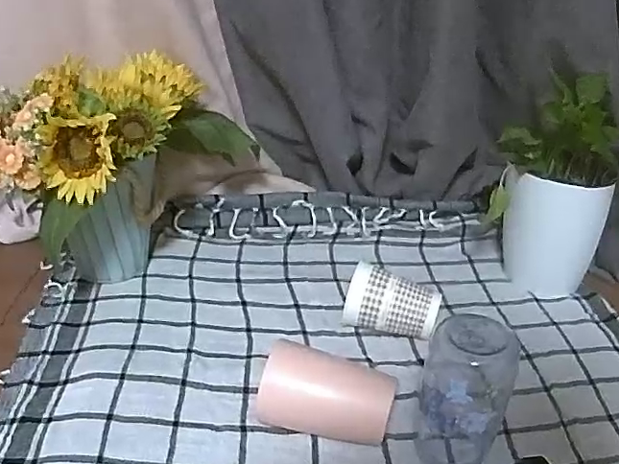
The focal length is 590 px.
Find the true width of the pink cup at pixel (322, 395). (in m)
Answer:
Roughly 0.066 m
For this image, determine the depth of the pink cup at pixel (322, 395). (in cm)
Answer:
Roughly 46.1 cm
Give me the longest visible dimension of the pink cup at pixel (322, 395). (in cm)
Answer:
Roughly 10.5 cm
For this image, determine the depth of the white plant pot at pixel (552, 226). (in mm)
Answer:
Roughly 621 mm
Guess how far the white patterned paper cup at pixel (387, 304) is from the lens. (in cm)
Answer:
Roughly 58.7 cm
